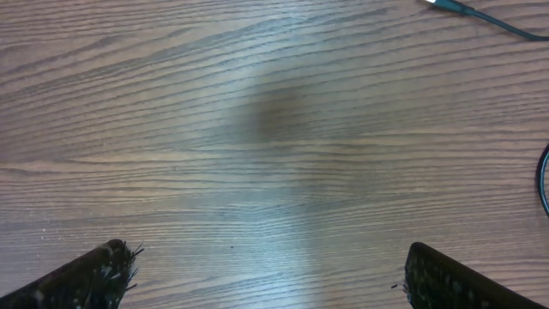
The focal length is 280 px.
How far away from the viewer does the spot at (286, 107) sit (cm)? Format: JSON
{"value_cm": 28.4}
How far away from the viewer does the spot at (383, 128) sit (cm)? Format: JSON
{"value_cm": 28.8}
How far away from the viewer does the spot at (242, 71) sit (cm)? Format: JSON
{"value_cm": 27.6}
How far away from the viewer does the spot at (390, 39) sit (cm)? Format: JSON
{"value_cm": 26.5}
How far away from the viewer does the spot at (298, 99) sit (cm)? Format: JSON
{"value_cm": 28.2}
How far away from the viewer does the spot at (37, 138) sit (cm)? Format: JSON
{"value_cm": 29.8}
